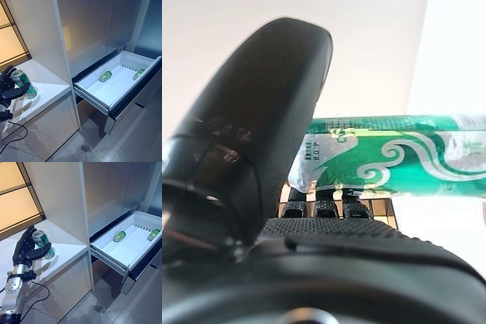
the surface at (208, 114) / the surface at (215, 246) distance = 34 millimetres
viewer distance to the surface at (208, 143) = 48 millimetres
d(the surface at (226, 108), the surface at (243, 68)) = 16 millimetres
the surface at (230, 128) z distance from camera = 51 millimetres
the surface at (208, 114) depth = 51 millimetres
